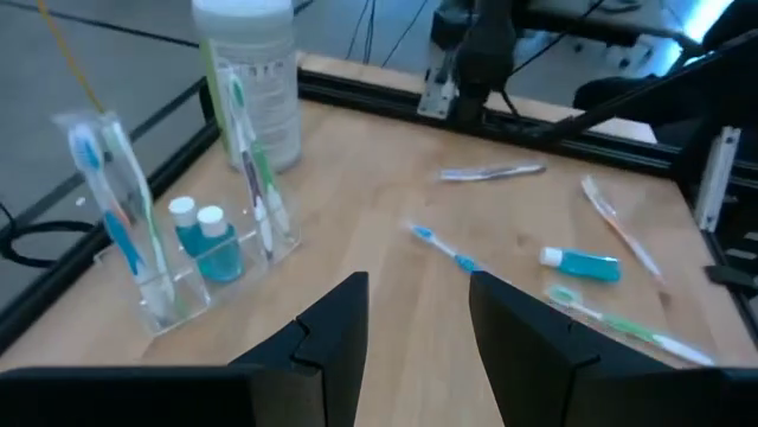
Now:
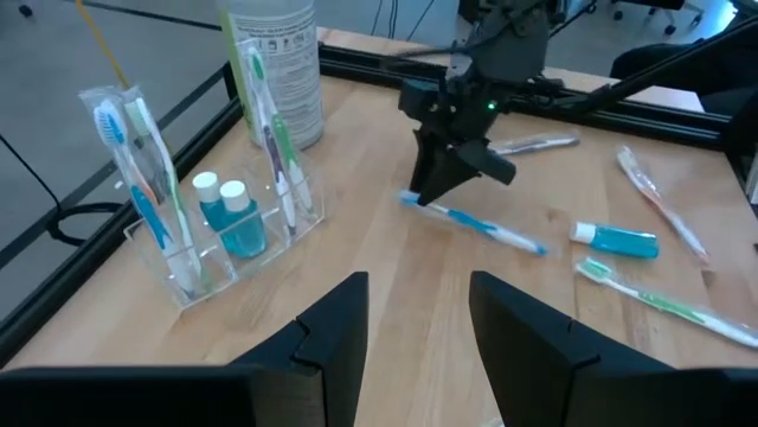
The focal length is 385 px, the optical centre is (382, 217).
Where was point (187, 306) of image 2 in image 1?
[159, 333]
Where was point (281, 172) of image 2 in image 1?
[259, 197]
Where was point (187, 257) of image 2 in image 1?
[160, 283]
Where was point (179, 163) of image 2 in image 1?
[153, 185]
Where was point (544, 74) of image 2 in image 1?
[513, 103]
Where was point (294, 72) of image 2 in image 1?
[273, 98]
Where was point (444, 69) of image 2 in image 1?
[419, 96]
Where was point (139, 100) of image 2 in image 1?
[115, 124]
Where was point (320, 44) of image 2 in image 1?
[298, 69]
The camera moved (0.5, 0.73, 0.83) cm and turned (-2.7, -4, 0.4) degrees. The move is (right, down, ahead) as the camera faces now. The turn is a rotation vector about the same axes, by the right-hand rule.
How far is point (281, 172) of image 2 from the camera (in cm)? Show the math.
In image 1: (259, 197)
Lens distortion: small
Corrected for the turn = (259, 197) rotated by (2.7, 4, -0.4) degrees = (287, 180)
Parallax in y = 180 − 172 = 8 px, too small to triangulate
Depth ≈ 41.3 cm
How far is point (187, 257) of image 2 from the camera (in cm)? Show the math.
In image 1: (160, 283)
Lens distortion: small
Corrected for the turn = (160, 283) rotated by (2.7, 4, -0.4) degrees = (196, 264)
Parallax in x = 196 − 187 = 9 px, too small to triangulate
Depth ≈ 33.0 cm
